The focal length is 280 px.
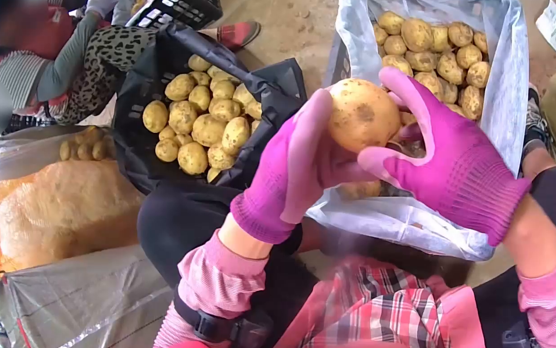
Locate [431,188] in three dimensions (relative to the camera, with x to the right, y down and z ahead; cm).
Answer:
(10.5, 0.7, 16.9)

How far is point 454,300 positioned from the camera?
0.318 metres

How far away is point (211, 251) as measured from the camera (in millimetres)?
265

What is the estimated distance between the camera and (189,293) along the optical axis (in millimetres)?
273

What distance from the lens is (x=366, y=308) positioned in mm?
371

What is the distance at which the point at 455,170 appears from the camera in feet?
0.517

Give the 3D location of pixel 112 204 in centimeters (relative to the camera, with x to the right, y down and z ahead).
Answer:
(-42.8, 5.5, 61.0)

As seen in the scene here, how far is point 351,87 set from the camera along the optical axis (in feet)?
0.695

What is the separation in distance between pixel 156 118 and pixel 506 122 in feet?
2.807

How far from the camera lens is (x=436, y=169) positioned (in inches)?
6.65

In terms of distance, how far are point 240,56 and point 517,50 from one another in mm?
789

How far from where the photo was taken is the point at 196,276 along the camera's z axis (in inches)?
10.36

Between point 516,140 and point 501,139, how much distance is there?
3.2 cm

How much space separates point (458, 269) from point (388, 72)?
60.0 cm

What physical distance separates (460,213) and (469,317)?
0.737 feet

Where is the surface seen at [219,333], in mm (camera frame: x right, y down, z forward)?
(-74, 174, 269)

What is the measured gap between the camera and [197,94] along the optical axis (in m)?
0.750
